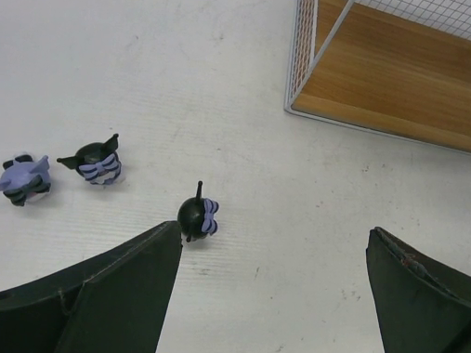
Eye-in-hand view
Prompt: If a tool sits on the right side of the dark figurine located at (197, 212) in the camera's view and pushes it sideways, will the dark figurine located at (197, 212) move away from the gripper?
A. no
B. yes
Response: B

Prompt: To approach the dark figurine located at (197, 212) from its side facing toward the gripper, should you come in from the right or left, in the camera's view?
A. left
B. right
Response: B

